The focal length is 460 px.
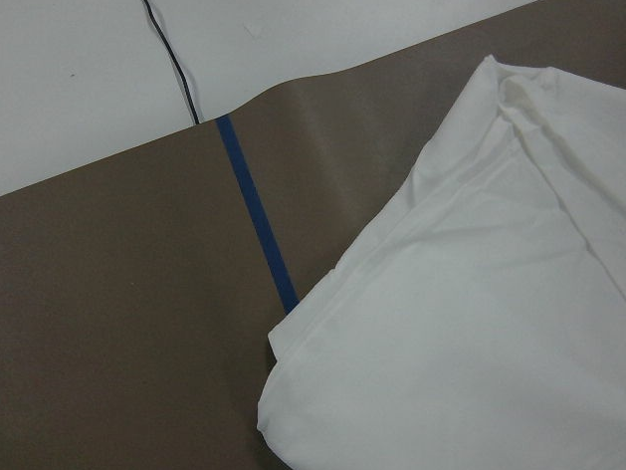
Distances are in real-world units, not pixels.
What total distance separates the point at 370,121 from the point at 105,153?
267 mm

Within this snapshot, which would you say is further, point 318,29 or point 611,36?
point 318,29

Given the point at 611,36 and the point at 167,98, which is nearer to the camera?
the point at 611,36

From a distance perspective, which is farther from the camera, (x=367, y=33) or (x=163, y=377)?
(x=367, y=33)

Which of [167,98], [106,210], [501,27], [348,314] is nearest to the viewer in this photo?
[348,314]

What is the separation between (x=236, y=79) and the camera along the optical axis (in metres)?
0.467

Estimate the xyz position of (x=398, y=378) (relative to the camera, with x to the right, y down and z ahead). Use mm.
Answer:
(49, 83, 266)

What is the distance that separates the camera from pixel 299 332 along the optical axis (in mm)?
275

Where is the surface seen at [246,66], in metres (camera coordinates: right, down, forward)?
(-0.068, -0.171, 0.471)

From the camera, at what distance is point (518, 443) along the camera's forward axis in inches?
10.06

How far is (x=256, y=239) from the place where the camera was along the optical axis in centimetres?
30.4

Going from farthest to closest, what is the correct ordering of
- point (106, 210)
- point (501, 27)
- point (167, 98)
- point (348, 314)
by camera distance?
point (167, 98) > point (501, 27) > point (106, 210) > point (348, 314)

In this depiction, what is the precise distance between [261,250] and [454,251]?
122 millimetres

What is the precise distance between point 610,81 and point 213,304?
314 mm

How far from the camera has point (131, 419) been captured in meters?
0.275

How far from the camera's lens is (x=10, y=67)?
0.490 meters

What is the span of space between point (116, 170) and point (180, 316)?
0.116 m

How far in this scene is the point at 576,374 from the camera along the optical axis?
264 mm

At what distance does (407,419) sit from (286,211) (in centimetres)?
14.8

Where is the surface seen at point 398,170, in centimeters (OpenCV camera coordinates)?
(5.8, -4.3, 31.3)

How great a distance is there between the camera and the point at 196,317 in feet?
0.956

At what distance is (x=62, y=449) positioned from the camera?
27.3cm

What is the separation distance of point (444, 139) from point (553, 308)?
0.125 meters
